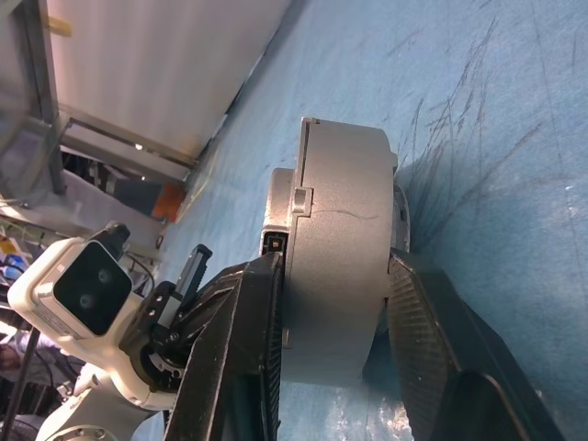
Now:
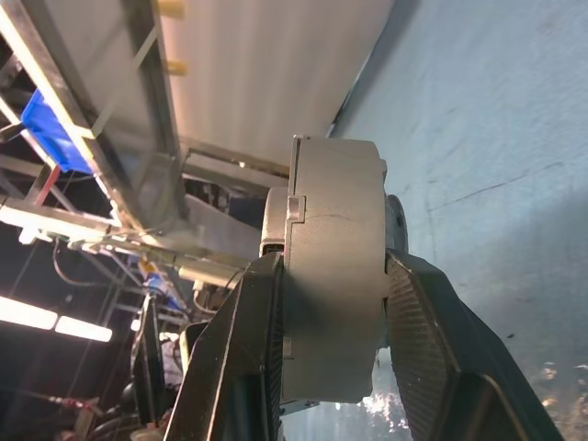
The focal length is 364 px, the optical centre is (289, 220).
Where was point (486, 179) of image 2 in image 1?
hidden
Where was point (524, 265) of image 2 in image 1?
hidden
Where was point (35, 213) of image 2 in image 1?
out of view
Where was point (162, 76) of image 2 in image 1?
[40, 32]
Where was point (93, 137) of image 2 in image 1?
out of view
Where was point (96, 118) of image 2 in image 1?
out of view
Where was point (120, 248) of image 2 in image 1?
out of view
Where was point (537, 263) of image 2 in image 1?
hidden
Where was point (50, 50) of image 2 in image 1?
out of view
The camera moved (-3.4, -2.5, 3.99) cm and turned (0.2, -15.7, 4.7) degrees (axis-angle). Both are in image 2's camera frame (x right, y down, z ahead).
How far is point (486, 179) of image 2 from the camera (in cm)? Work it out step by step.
Match in image 1: hidden, so can't triangulate
Depth ~ 21.1 cm
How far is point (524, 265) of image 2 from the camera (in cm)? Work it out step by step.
Match in image 1: hidden, so can't triangulate
Depth ~ 16.7 cm
